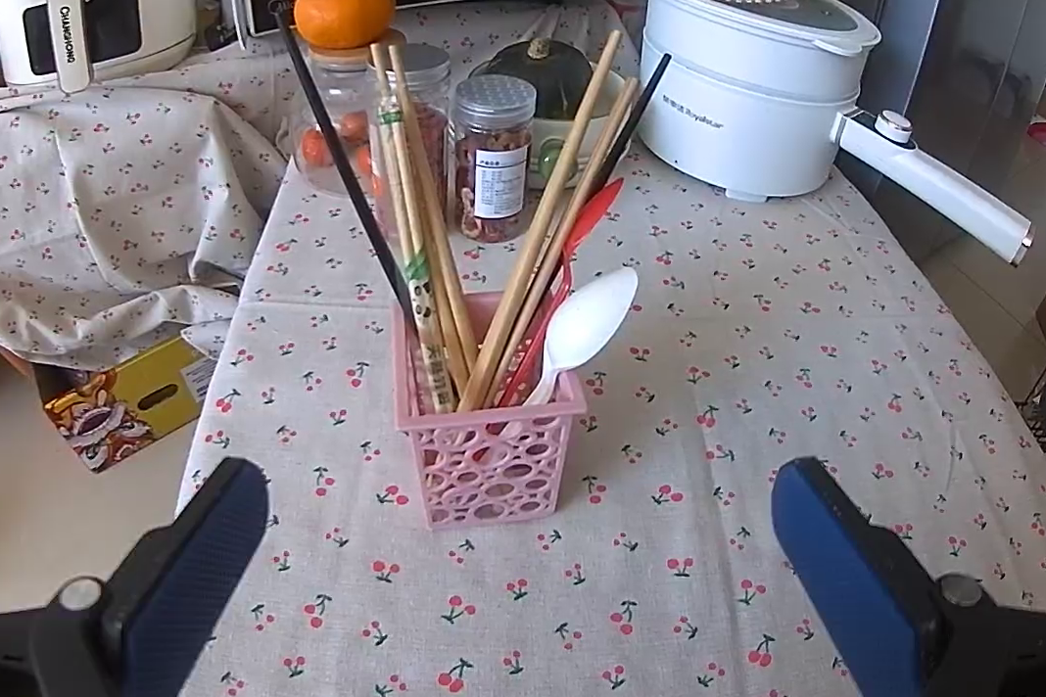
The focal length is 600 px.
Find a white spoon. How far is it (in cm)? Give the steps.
Position in the image: (590, 317)
Edges: (540, 376), (630, 268)
Size in the image = √((630 - 540)² + (376 - 268)²) = 141 px
Physical size ≈ 6.0 cm
Distance from the camera = focal length · physical size / size in the image = 600 · 6.0 / 141 = 25.5 cm
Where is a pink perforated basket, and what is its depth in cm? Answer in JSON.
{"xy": [497, 463], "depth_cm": 26.1}
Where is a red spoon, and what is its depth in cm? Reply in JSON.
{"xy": [600, 202], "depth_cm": 25.4}
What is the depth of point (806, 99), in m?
0.451
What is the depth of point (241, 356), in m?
0.367
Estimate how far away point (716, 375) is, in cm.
38.3
